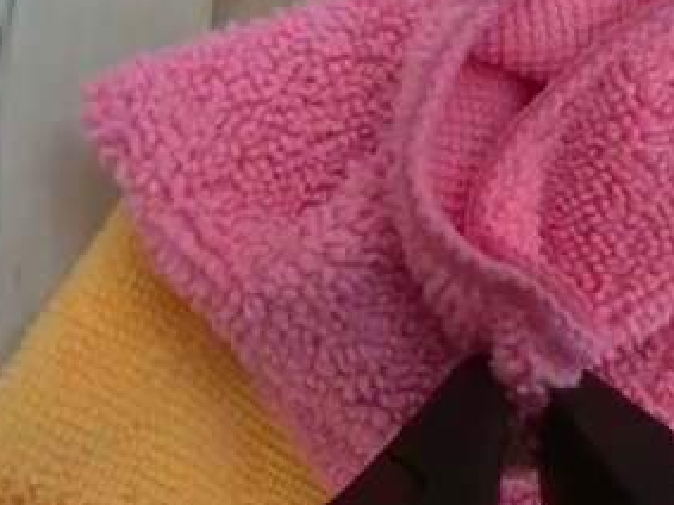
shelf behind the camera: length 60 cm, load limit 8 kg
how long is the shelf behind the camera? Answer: 60 cm
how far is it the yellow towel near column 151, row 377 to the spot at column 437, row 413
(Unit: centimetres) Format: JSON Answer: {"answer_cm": 5.3}
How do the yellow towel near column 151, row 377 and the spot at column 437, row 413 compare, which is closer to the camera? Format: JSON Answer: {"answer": "spot at column 437, row 413"}
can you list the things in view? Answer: there's a pink cloth, a yellow cloth, a pale surface and the dark gripper fingers.
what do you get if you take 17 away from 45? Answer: 45 minus 17 is 28.
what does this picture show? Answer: a close-up of dark gripper fingers at a fold of fluffy pink cloth, with a yellow cloth under it on a pale surface.
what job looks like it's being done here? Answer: it looks like the gripper is picking up or folding a cloth.
